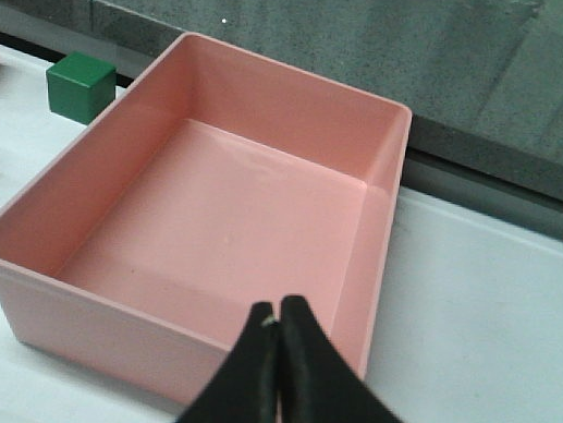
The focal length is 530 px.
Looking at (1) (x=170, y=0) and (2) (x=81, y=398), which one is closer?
(2) (x=81, y=398)

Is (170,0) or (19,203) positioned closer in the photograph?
(19,203)

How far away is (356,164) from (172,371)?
313 mm

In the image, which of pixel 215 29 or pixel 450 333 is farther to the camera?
pixel 215 29

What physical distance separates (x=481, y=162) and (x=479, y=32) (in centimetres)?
26.2

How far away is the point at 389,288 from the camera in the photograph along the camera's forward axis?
48.9cm

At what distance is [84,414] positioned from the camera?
0.354 m

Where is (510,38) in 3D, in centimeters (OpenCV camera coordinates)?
(30.8, -23.3, 72.4)

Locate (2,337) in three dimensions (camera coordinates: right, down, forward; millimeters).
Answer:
(-194, 87, 378)

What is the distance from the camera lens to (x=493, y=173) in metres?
0.552

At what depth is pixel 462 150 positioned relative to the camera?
54.4 cm

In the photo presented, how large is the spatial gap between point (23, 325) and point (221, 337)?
0.137 meters

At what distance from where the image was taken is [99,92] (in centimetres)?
53.8

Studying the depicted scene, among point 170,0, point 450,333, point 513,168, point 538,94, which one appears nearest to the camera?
point 450,333

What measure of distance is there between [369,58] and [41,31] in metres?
0.366

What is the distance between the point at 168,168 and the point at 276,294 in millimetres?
172

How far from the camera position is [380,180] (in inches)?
20.16

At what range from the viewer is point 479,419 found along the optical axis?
420mm

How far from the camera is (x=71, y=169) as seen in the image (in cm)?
38.5

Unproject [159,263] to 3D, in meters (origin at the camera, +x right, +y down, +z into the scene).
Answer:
(-0.101, 0.043, 0.444)

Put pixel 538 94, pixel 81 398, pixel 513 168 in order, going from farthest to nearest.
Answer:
1. pixel 538 94
2. pixel 513 168
3. pixel 81 398

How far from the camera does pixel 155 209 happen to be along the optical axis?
48.2cm

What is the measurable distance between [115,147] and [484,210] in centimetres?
39.2
